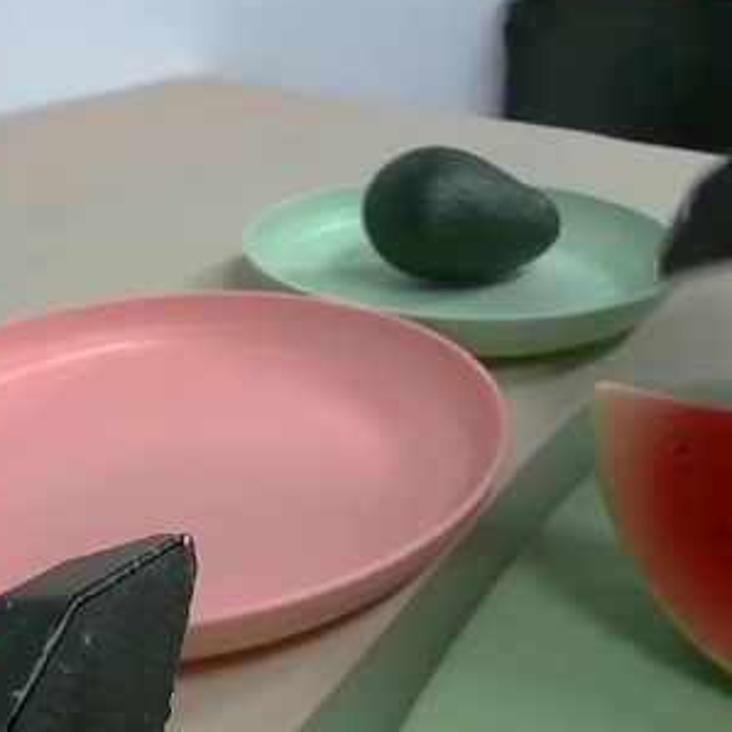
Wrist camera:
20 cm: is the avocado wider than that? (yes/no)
No.

